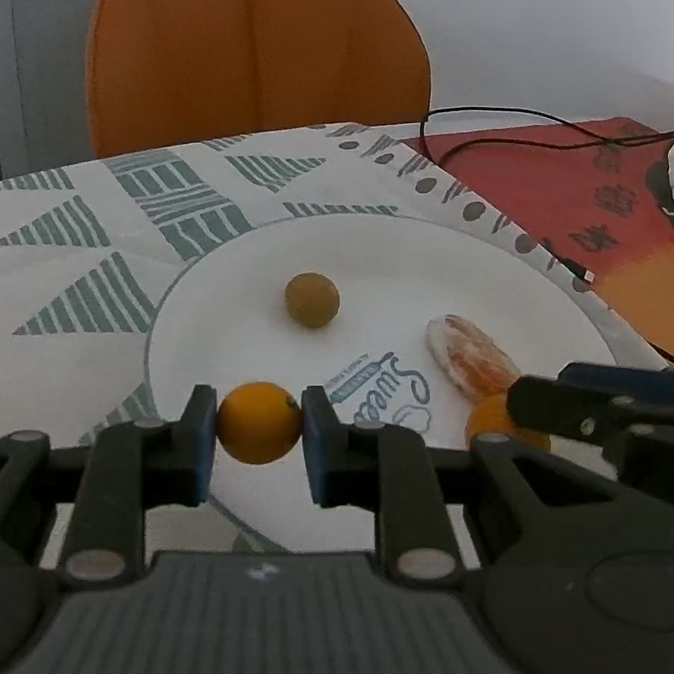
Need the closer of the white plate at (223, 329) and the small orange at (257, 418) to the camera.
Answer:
small orange
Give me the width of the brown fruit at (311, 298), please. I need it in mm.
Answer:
26
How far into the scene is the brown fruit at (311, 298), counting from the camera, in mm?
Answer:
273
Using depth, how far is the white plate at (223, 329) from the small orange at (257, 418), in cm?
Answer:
12.4
